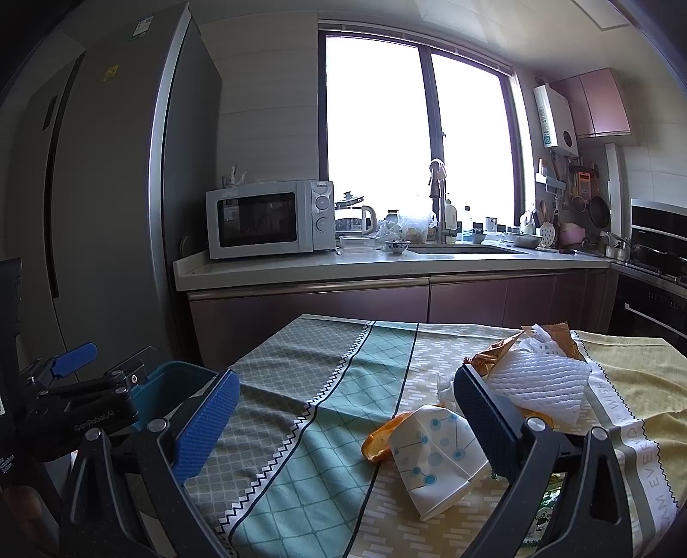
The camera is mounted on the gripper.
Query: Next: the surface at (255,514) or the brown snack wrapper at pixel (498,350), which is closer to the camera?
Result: The surface at (255,514)
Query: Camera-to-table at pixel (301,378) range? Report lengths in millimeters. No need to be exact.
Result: 345mm
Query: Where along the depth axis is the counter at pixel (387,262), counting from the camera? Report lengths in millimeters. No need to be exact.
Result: 750mm
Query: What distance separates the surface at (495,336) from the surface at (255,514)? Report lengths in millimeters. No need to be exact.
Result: 456mm
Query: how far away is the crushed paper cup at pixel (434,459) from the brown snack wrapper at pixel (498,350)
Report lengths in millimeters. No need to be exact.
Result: 156mm
